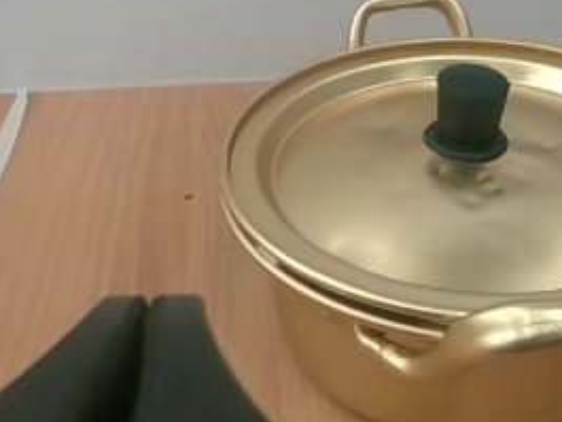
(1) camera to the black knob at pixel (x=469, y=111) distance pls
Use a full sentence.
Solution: The distance from the camera to the black knob at pixel (x=469, y=111) is 26.7 centimetres.
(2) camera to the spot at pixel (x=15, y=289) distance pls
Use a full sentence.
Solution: The distance from the camera to the spot at pixel (x=15, y=289) is 34.7 centimetres.
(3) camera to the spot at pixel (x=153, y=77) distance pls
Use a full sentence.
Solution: The distance from the camera to the spot at pixel (x=153, y=77) is 48.8 centimetres.
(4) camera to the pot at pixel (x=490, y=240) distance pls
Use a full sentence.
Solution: The distance from the camera to the pot at pixel (x=490, y=240) is 24.9 centimetres.
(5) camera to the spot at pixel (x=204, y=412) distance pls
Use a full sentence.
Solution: The distance from the camera to the spot at pixel (x=204, y=412) is 8.7 centimetres.
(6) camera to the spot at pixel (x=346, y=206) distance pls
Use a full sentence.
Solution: The distance from the camera to the spot at pixel (x=346, y=206) is 27.0 centimetres.
